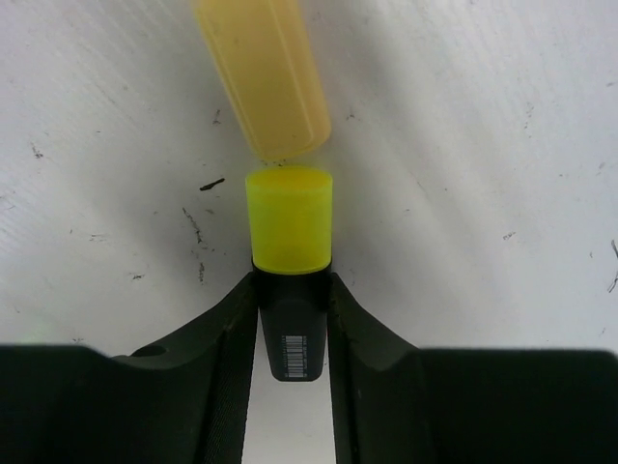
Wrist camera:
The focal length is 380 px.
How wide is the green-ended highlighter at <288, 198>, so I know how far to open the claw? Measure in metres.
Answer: approx. 0.025 m
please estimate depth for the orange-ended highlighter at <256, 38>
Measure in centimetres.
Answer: approx. 8.2 cm
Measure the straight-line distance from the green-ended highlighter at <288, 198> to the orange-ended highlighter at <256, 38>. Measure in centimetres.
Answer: approx. 4.1 cm
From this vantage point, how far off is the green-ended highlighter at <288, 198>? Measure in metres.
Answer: approx. 0.106 m
